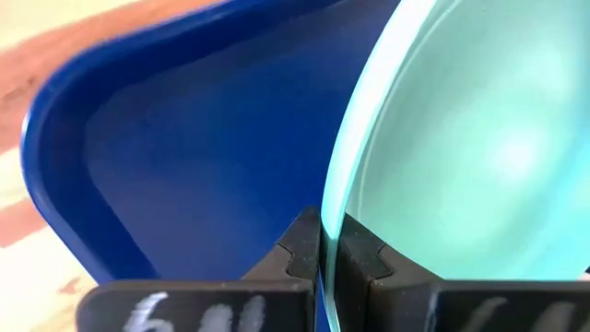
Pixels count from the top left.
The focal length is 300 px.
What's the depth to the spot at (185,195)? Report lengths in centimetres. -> 19.8 centimetres.
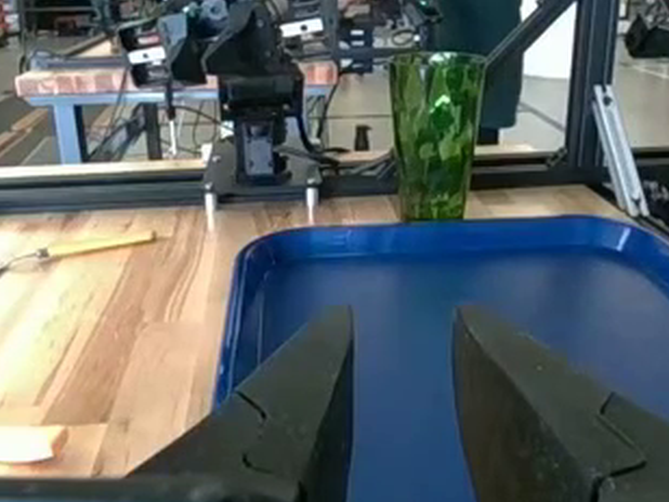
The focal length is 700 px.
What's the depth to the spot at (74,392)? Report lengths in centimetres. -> 44.2 centimetres.
